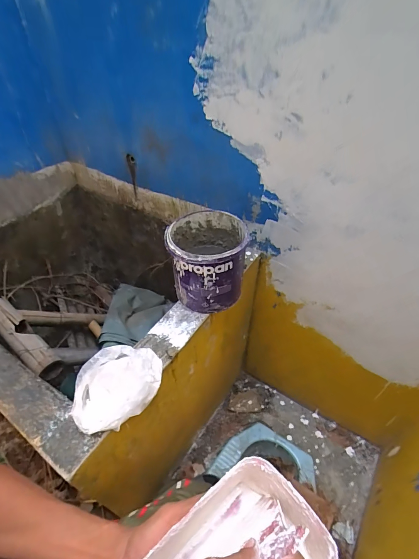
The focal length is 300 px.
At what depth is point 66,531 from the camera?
30.0cm

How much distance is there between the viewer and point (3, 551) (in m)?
0.28

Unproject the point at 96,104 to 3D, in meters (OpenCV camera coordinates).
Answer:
(-0.362, -0.559, 0.979)

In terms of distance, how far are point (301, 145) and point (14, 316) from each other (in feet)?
2.99

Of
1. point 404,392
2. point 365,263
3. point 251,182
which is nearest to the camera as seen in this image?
point 365,263

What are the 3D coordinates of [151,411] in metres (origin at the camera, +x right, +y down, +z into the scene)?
(-0.134, 0.309, 0.689)

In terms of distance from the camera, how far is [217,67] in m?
0.70

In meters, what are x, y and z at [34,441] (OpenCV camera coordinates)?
(-0.329, 0.307, 0.550)

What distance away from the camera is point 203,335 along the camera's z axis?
785 millimetres

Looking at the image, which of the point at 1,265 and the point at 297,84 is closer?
the point at 297,84

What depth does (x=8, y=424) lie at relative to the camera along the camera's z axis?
58.8cm

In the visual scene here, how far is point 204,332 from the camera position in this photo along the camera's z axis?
2.566 ft

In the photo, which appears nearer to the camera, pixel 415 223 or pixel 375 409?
pixel 415 223

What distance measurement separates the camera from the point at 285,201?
78.7 cm

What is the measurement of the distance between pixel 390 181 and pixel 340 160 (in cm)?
10.7

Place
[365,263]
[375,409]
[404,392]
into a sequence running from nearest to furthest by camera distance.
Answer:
1. [365,263]
2. [404,392]
3. [375,409]

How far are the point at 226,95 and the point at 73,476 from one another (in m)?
0.83

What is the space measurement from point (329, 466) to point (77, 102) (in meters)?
1.57

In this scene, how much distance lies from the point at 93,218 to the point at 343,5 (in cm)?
108.1

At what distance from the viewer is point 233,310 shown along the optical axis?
929 millimetres

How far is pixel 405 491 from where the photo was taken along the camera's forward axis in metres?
0.84

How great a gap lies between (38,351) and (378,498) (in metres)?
1.16

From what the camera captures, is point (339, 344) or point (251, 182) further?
point (339, 344)
